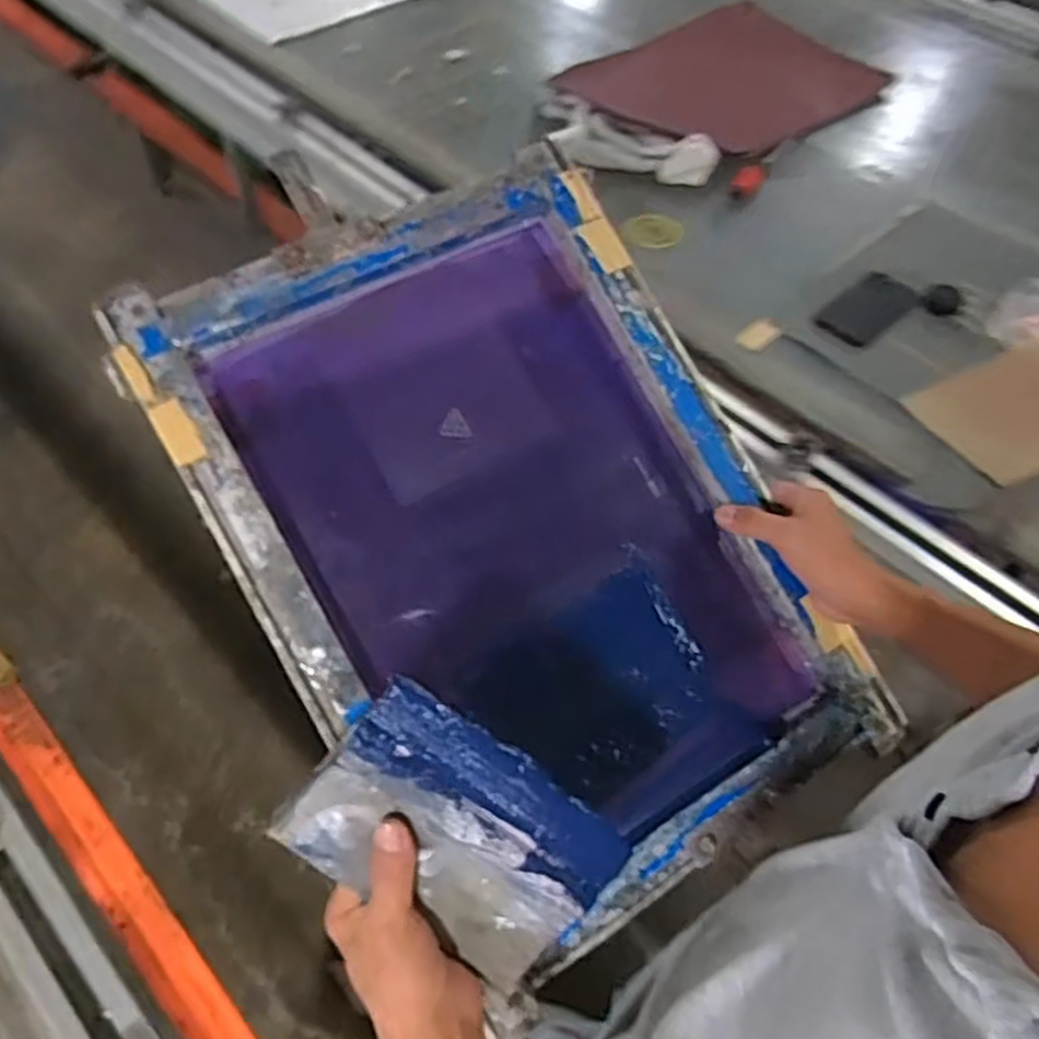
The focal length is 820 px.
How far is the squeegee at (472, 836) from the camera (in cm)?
46.7
